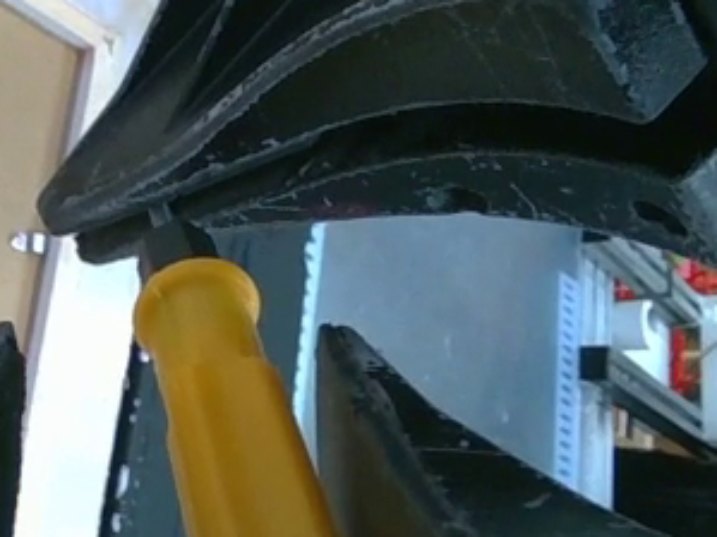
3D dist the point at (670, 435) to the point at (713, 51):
100.4cm
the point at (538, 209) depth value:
15.7cm
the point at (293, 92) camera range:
15.2cm
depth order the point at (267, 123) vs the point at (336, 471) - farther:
The point at (267, 123)
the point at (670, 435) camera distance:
107.8cm
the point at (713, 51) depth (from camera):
12.4cm
